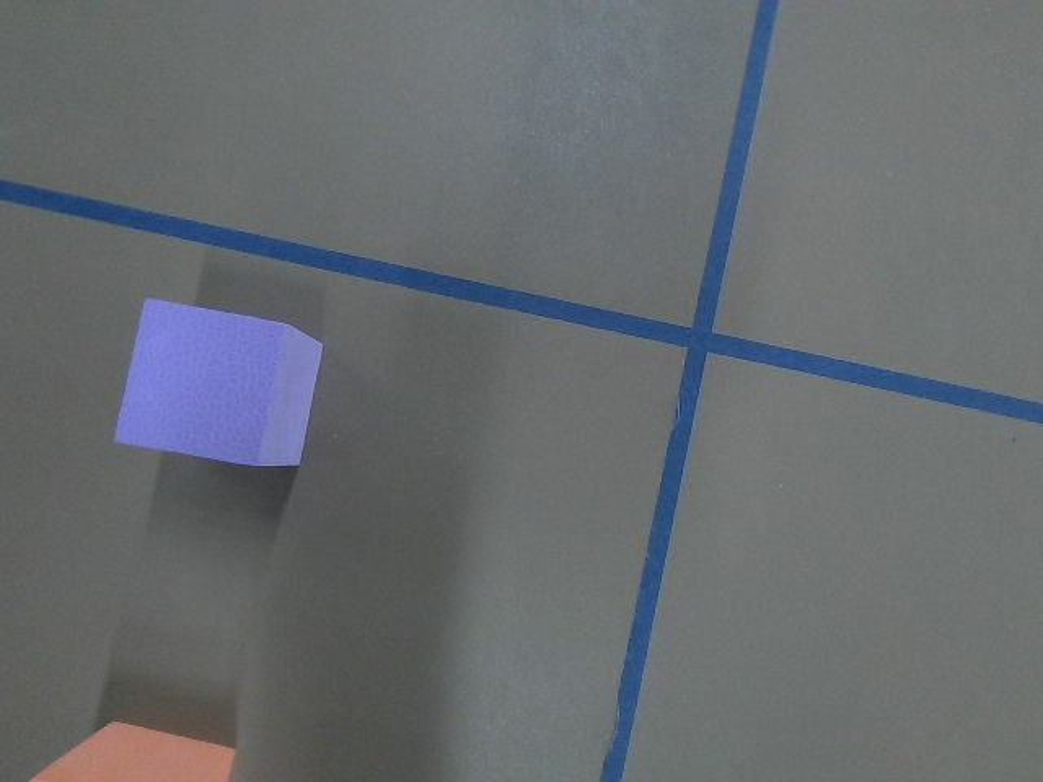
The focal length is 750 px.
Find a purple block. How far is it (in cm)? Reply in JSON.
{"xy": [219, 382], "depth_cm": 31.2}
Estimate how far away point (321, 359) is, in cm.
37.3
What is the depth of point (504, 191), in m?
0.380
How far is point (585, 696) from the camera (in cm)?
36.5
